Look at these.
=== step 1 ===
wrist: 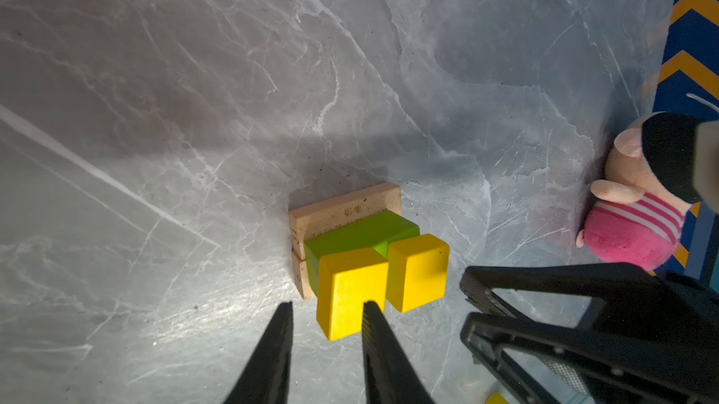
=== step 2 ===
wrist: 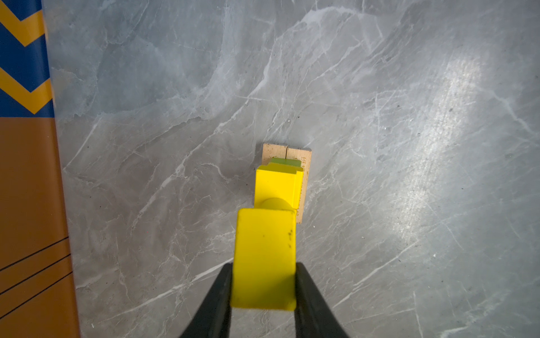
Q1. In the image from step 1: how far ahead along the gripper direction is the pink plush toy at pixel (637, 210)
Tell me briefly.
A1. 18.4 centimetres or so.

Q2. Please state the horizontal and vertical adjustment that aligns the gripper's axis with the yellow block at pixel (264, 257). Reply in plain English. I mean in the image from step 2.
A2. Needs 0.1 centimetres right and 1.4 centimetres up to point at the yellow block at pixel (264, 257).

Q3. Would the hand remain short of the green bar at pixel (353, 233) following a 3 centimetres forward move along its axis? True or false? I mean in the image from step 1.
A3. true

